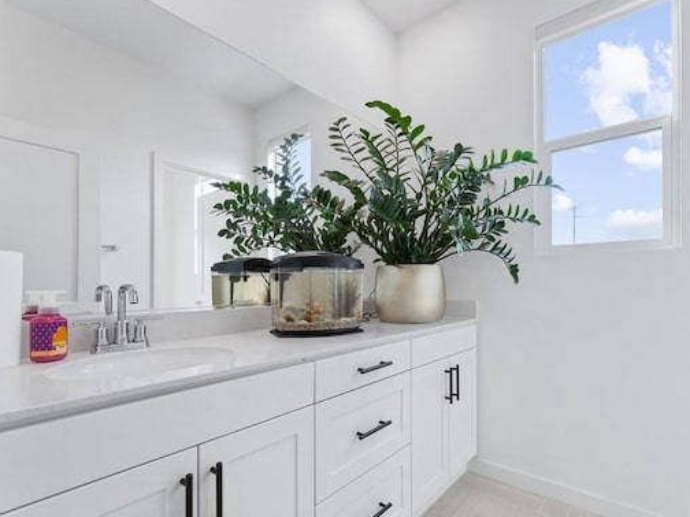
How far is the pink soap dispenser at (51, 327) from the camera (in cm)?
95.5
